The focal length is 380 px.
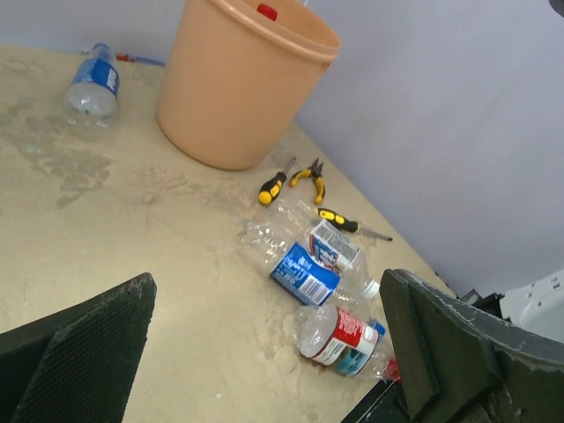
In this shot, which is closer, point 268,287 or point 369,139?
point 268,287

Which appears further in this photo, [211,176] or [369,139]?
[369,139]

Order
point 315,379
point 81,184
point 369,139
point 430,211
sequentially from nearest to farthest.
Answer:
point 315,379 → point 81,184 → point 430,211 → point 369,139

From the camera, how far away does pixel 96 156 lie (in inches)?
20.29

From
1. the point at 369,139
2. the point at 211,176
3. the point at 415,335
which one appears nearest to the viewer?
the point at 415,335

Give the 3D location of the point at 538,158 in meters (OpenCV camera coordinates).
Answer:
(0.447, -0.093, 0.645)

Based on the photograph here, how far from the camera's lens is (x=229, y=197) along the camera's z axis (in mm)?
594

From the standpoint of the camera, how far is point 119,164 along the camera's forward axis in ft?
1.725

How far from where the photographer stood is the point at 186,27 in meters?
0.531

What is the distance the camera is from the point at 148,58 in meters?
0.771

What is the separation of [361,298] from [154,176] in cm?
33.3

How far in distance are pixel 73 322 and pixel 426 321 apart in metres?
0.090

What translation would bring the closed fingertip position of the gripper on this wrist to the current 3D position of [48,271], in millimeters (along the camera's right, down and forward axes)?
(-226, 34, 227)

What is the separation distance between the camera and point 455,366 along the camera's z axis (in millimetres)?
86

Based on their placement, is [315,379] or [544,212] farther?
[544,212]

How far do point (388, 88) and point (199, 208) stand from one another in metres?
0.506

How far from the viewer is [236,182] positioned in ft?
2.072

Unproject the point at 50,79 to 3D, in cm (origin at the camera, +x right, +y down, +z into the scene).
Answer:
(-34.8, -19.9, 57.9)

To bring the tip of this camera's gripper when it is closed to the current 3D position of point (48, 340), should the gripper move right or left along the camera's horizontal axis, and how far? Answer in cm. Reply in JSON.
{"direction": "left", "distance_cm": 4.7}

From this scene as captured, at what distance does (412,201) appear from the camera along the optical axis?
81.2 cm

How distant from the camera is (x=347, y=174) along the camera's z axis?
91.1 centimetres

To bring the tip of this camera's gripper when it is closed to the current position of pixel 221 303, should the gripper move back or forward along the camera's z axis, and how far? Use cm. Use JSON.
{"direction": "forward", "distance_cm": 30.0}

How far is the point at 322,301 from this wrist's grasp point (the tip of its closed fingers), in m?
0.350

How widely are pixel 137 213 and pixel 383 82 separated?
1.937 feet

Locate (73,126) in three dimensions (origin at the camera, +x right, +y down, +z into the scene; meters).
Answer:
(-0.290, -0.119, 0.536)

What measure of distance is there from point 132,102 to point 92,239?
309 mm

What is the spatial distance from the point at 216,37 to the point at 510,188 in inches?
22.37
